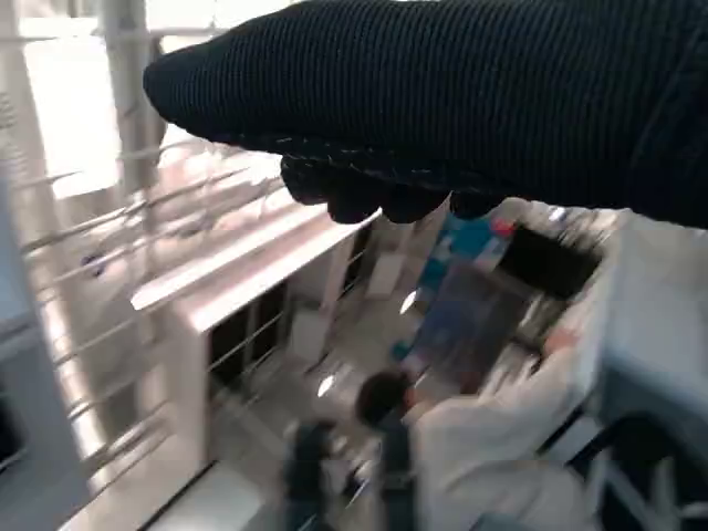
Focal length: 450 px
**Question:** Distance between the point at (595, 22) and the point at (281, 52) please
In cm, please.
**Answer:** around 4.0 cm

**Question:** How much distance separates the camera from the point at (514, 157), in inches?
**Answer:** around 2.2 in

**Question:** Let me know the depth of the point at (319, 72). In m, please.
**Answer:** around 0.061 m

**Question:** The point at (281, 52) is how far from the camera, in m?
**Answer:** around 0.063 m

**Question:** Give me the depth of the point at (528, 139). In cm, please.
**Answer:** around 5.4 cm

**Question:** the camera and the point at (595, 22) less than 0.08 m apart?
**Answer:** yep

